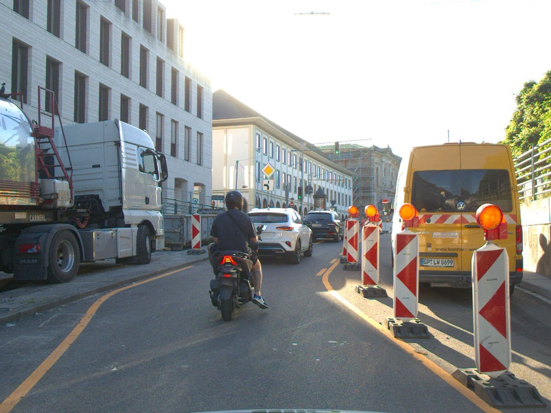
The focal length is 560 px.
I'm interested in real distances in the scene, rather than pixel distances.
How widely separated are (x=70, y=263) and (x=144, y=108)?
27006 mm

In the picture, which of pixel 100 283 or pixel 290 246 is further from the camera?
pixel 290 246

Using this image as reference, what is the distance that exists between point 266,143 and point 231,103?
586 cm

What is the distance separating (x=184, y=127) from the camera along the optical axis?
1674 inches

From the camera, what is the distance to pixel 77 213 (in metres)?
11.7

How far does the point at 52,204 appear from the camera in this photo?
1074 centimetres

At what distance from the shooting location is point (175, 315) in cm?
783

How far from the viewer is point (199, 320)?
7450 mm

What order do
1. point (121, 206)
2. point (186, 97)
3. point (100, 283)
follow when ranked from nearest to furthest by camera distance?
point (100, 283) → point (121, 206) → point (186, 97)

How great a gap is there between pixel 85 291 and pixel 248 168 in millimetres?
50782

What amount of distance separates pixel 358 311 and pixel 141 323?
122 inches

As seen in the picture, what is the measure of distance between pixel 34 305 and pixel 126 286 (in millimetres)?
2718

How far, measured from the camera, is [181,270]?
1327 centimetres

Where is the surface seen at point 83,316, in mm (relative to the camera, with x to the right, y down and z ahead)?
(-2615, 1421, 7538)

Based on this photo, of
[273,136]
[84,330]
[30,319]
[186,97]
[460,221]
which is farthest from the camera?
[273,136]

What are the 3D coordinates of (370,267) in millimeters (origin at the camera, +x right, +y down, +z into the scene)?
(1711, 1054, 10035)

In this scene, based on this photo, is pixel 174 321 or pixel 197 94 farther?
pixel 197 94

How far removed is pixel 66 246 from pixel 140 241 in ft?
9.67

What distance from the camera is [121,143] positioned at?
1321cm

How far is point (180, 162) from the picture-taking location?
1639 inches

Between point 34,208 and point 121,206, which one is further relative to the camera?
point 121,206

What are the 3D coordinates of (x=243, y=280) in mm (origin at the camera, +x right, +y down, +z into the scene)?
(-434, 969, 7634)

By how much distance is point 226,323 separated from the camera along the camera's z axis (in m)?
7.12
